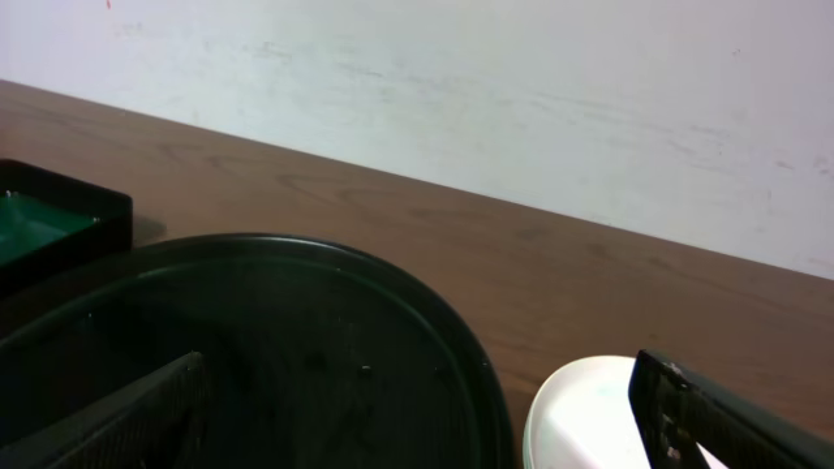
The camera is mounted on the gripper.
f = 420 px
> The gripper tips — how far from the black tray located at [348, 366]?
23.9 centimetres.
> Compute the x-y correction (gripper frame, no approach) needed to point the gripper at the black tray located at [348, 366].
Left 5.0 centimetres / down 15.3 centimetres.
